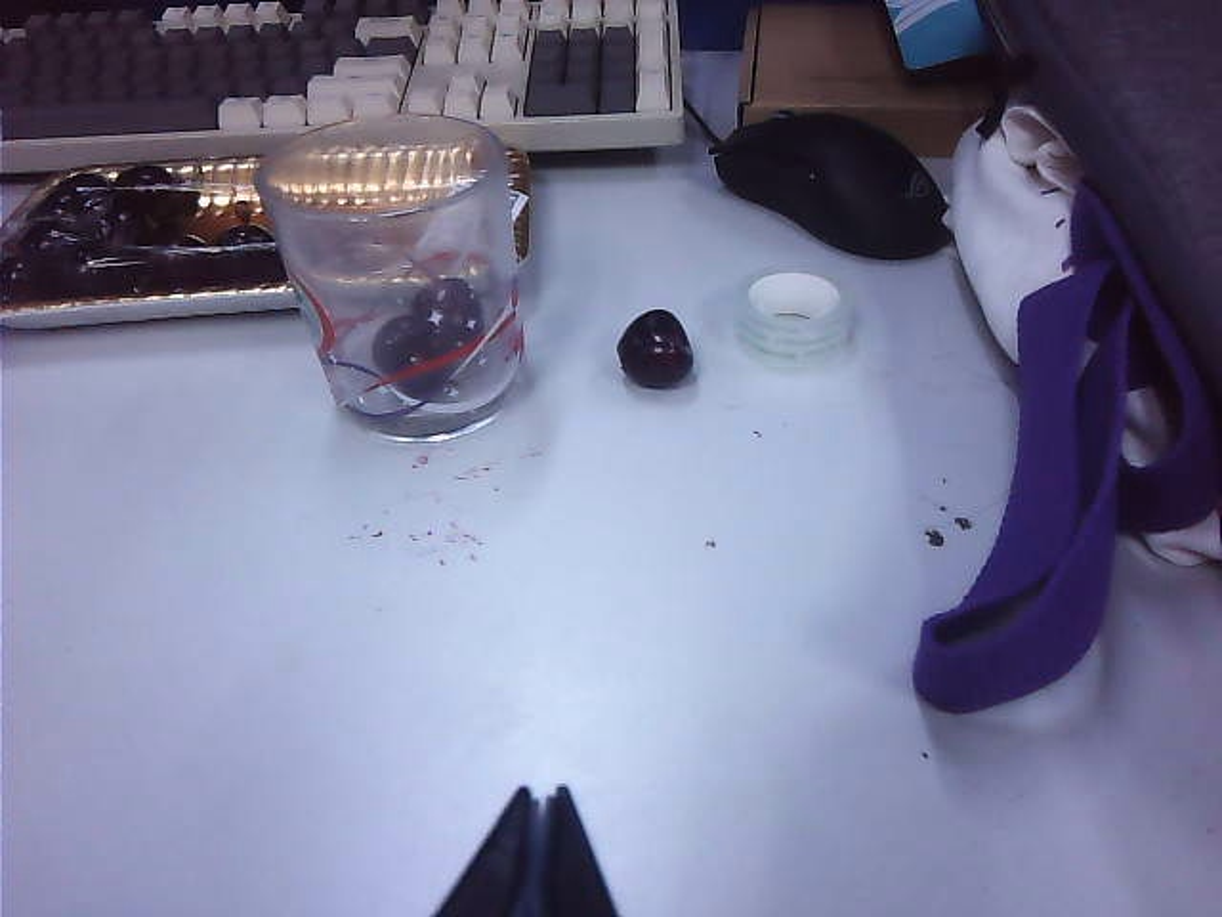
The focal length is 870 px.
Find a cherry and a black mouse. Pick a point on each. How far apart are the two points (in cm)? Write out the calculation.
Cherry: pixel (653, 348), depth ≈ 32.1 cm
Black mouse: pixel (835, 182), depth ≈ 39.8 cm
Offset in the image plane ≈ 12.1 cm
Depth offset = 39.8 - 32.1 = 7.7 cm
Straight-line distance = sqrt(offset in the image plane^2 + depth offset^2) = sqrt(12.1^2 + 7.7^2) = 14.3 cm
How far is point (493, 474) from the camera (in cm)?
30.0
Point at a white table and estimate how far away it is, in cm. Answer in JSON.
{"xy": [631, 652], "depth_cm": 24.4}
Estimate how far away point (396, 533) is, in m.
0.281
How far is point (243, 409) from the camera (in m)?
0.332
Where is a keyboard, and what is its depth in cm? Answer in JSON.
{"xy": [346, 79], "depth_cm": 47.3}
